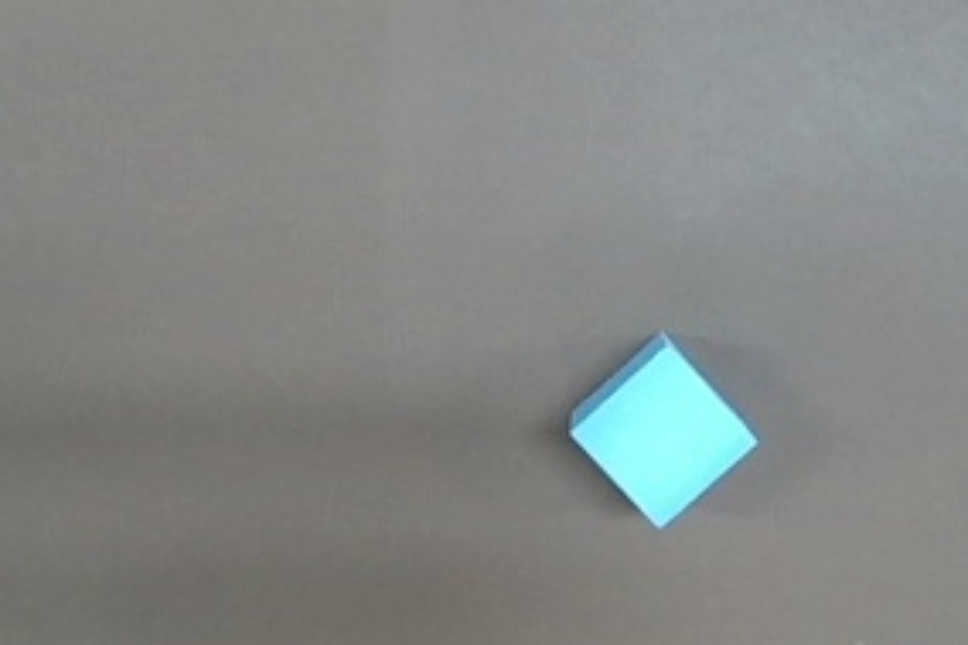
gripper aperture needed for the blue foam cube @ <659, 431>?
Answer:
About 6.0 centimeters.
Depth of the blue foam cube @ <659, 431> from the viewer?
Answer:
That's 59.1 centimeters.
